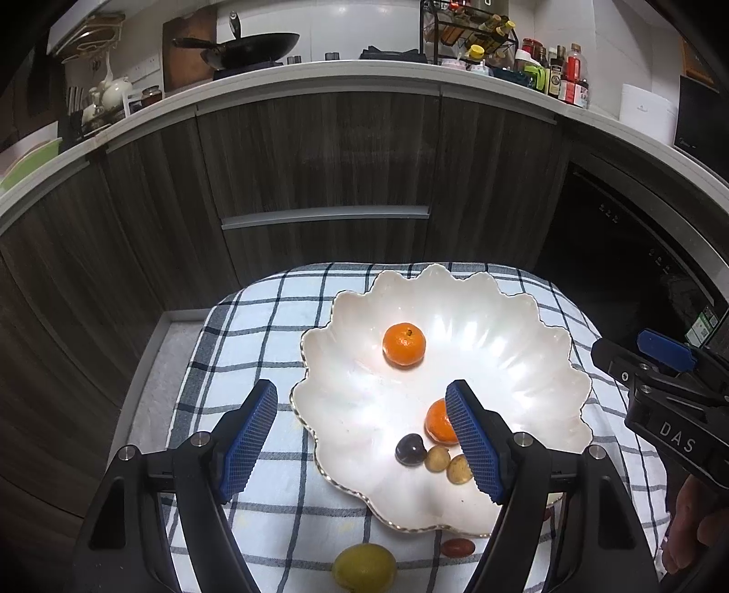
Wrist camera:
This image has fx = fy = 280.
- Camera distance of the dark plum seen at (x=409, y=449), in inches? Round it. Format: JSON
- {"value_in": 8}
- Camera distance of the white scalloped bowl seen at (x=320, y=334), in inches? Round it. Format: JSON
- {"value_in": 10}
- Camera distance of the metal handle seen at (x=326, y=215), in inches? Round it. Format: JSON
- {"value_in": 28}
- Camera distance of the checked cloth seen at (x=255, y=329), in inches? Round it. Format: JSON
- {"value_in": 13}
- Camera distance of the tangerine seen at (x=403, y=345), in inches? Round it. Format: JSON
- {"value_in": 11}
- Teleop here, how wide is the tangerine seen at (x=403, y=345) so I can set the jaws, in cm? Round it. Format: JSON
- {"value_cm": 5}
